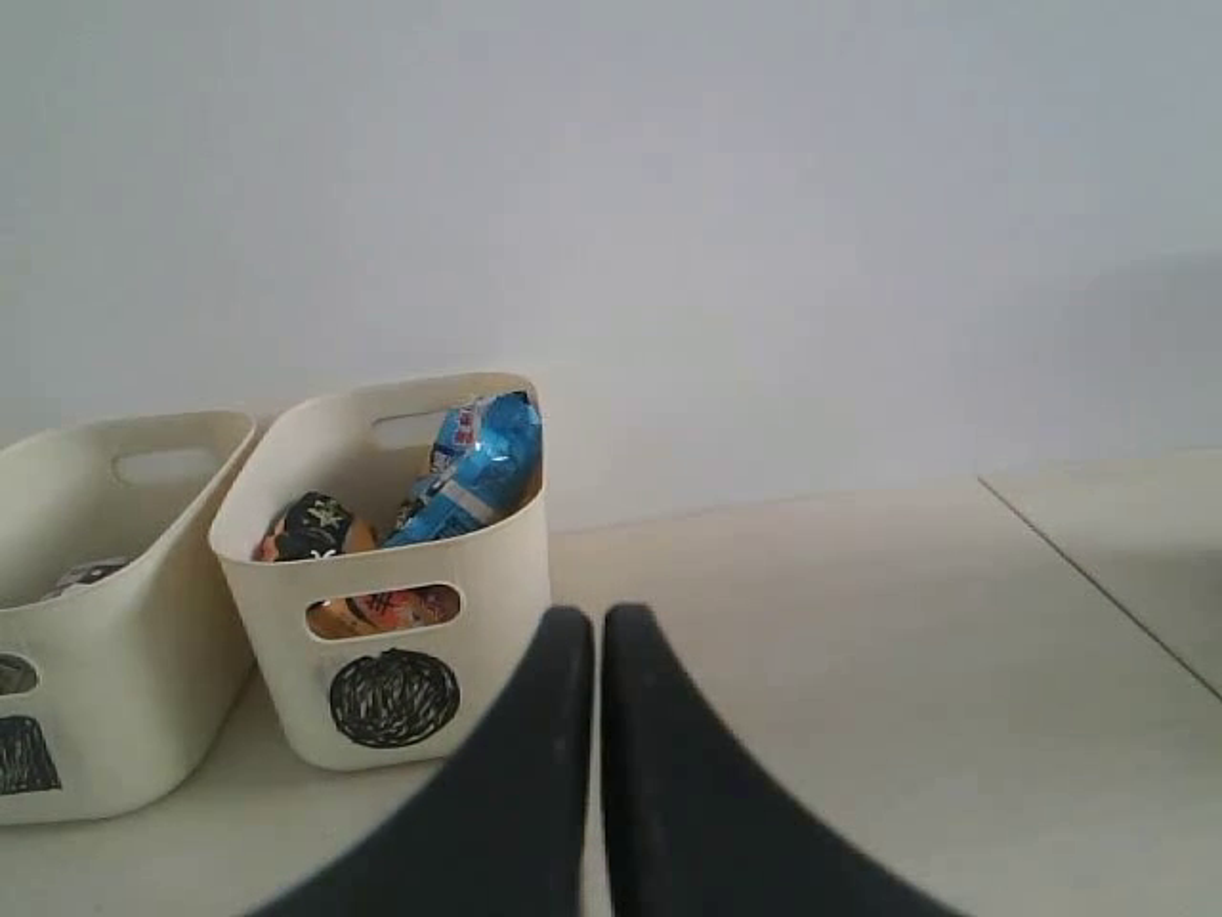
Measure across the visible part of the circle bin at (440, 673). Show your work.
Real size ≈ 16.0 cm
Opposite edges: (234, 594), (547, 554)
Size in pixels = √((547 − 234)² + (594 − 554)²) = 316 px
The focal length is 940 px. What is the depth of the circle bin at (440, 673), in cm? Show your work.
Distance from the camera = focal length × real size ÷ size in pixels = 940 × 16.0 ÷ 316 = 47.6 cm
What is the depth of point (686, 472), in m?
0.754
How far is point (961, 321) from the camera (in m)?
0.723
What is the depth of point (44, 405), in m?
0.687
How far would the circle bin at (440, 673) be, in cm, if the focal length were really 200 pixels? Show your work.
Distance from the camera = focal length × real size ÷ size in pixels = 200 × 16.0 ÷ 316 = 10.1 cm
